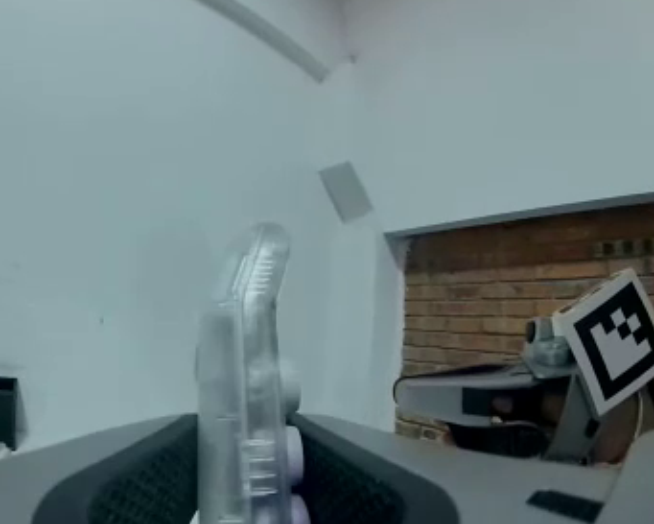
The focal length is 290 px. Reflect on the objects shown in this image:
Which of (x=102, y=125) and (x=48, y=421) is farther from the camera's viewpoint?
(x=102, y=125)

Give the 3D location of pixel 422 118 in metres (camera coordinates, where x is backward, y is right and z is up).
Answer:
(-1.204, 0.427, 0.603)

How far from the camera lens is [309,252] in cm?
109.1

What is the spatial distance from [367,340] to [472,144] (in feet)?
2.738

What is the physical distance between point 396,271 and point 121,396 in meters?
1.106

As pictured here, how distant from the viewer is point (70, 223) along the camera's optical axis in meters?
0.465

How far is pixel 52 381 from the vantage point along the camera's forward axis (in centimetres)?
39.9

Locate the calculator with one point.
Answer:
[250, 365]

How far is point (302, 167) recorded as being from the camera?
110.9 centimetres

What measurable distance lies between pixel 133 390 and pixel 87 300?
24.6cm

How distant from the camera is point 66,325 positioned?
439 mm

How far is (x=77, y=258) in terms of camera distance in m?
0.474

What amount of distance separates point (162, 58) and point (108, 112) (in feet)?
0.903

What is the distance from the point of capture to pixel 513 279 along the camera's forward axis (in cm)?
105.1

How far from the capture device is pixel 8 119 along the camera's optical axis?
0.353 m

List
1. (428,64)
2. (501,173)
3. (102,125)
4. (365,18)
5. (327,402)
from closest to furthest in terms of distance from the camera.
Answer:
(102,125)
(501,173)
(327,402)
(428,64)
(365,18)

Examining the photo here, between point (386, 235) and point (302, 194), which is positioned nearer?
point (302, 194)

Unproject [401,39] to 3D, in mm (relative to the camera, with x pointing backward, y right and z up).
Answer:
(-1324, 436, 1115)
